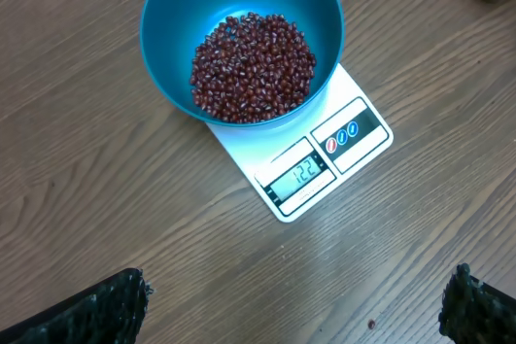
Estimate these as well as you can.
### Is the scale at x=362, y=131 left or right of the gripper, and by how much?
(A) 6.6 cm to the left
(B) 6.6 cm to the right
B

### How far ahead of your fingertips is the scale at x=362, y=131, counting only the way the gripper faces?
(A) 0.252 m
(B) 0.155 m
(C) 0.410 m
A

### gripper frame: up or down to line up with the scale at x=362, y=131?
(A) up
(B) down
B

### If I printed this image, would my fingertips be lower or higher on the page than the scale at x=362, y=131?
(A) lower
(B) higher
A

